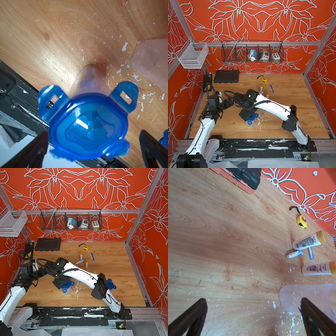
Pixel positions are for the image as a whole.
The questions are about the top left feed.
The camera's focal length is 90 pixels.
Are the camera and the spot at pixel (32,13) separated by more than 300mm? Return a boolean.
False
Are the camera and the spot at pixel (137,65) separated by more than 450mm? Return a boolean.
False
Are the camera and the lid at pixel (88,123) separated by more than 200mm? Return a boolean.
False
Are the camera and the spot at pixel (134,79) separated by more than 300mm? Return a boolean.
False
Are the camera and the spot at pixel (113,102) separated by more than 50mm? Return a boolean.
True
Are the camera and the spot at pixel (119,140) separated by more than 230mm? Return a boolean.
False
